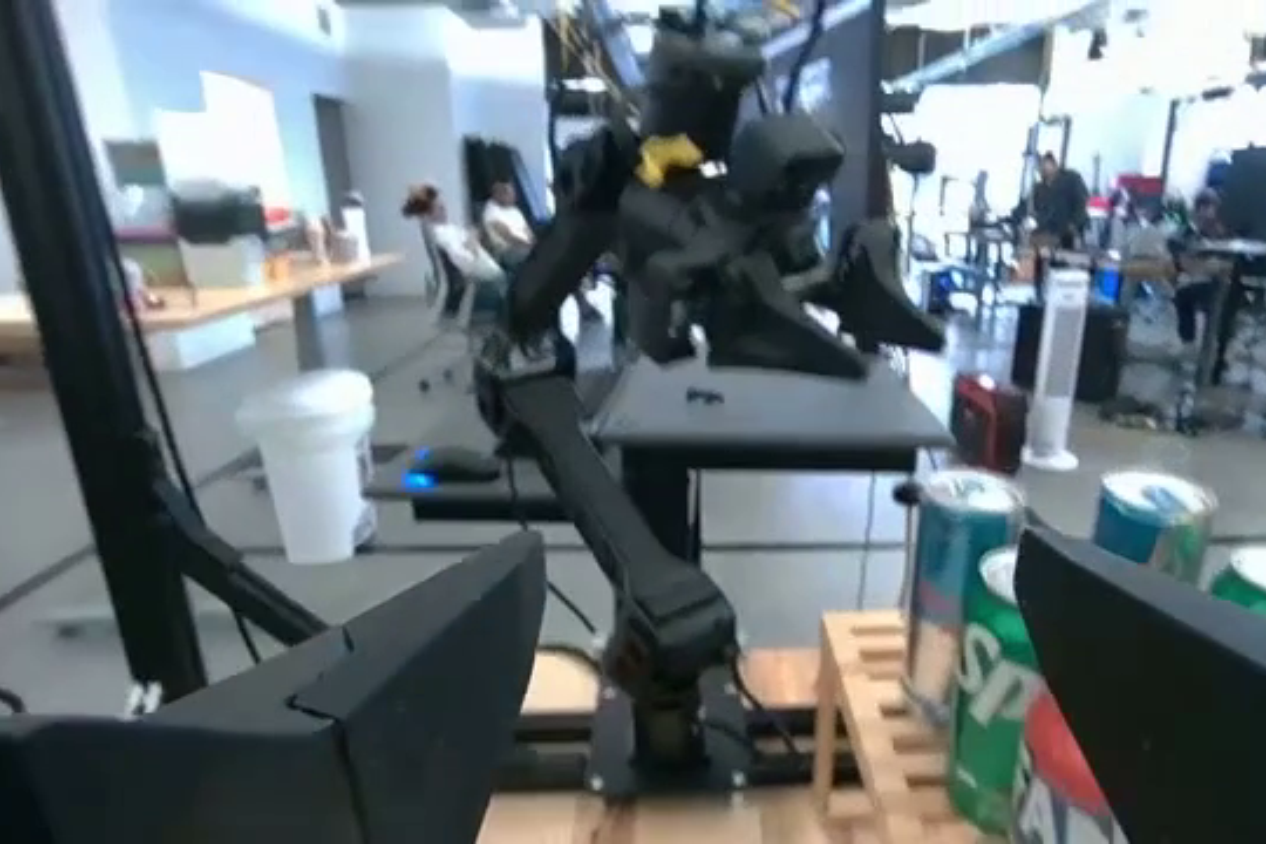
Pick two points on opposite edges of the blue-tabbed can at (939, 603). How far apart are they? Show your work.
Physical size ≈ 13.1 cm
Edge pixels: (908, 698), (984, 472)
Apparent size = √((984 − 908)² + (698 − 472)²) = 238 px
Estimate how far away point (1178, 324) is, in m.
4.519
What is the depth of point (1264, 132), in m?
4.358
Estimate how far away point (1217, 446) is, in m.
3.636
